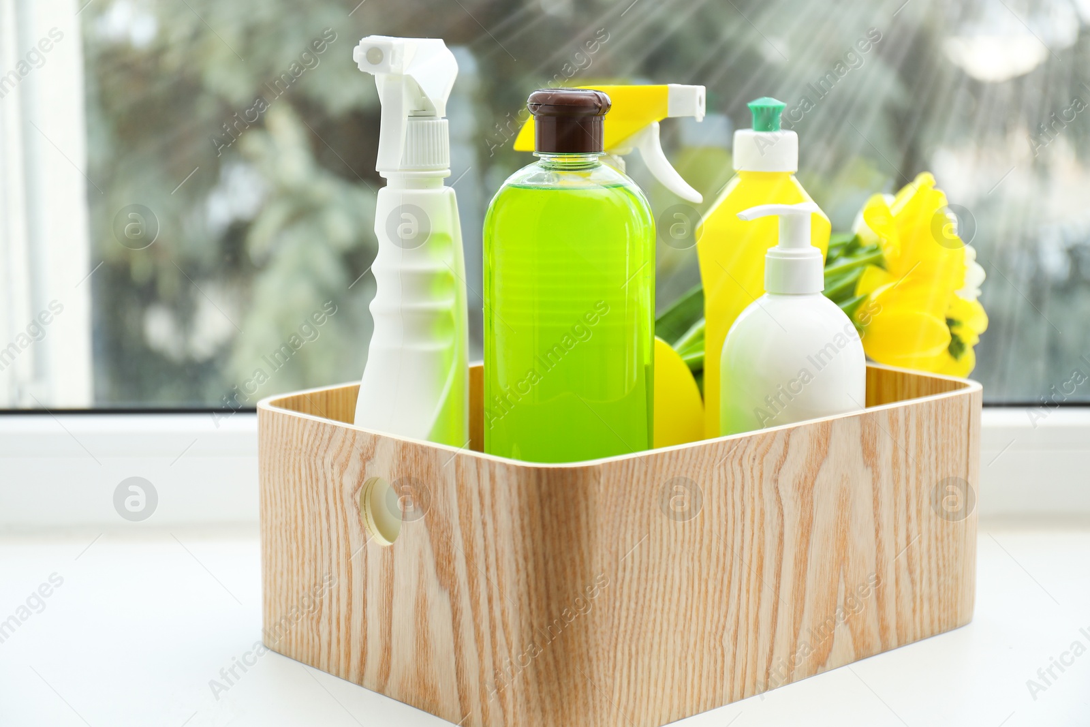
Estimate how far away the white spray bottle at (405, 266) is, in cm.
168.6
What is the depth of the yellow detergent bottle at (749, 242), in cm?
178.0
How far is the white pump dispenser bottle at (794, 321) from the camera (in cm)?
170.2
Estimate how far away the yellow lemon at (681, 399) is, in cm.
178.0
